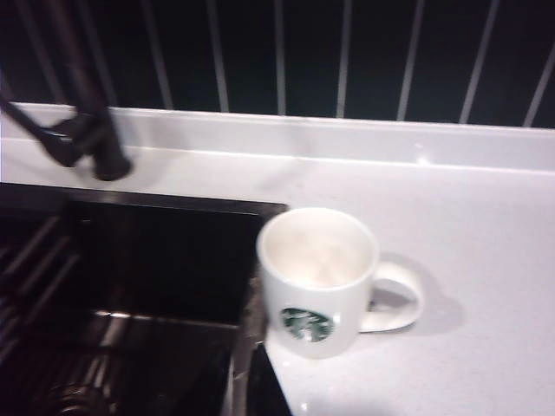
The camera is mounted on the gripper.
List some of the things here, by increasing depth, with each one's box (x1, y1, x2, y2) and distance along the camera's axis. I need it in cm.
1. white mug: [257, 208, 424, 358]; 32.3 cm
2. black faucet: [0, 0, 132, 180]; 45.1 cm
3. black sink: [0, 184, 284, 415]; 56.5 cm

